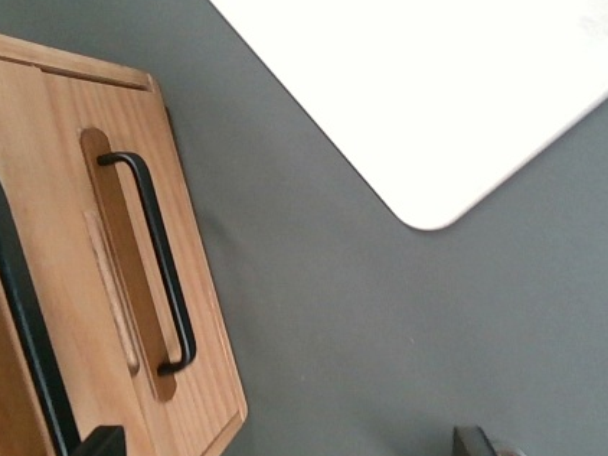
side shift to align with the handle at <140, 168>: 119 mm left
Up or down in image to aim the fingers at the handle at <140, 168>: up
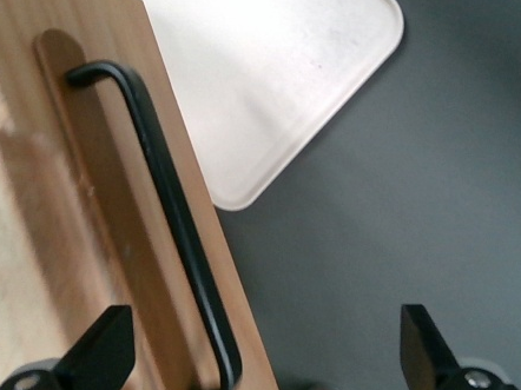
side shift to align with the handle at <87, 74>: 80 mm left
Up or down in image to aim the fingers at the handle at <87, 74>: up
